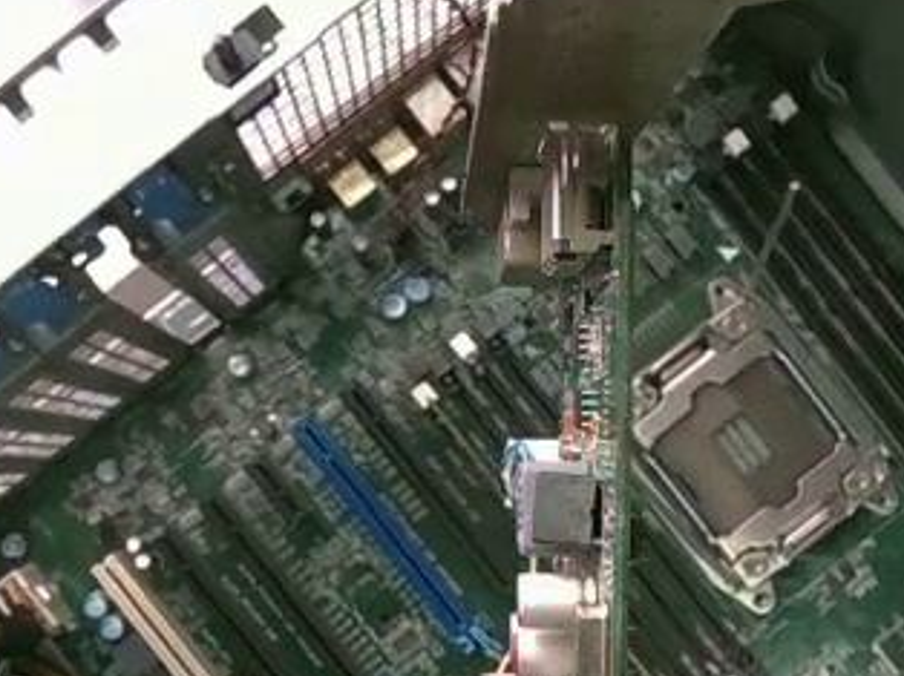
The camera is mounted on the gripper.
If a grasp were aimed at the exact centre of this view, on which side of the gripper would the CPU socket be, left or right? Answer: Right.
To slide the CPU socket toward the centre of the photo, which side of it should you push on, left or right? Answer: Right.
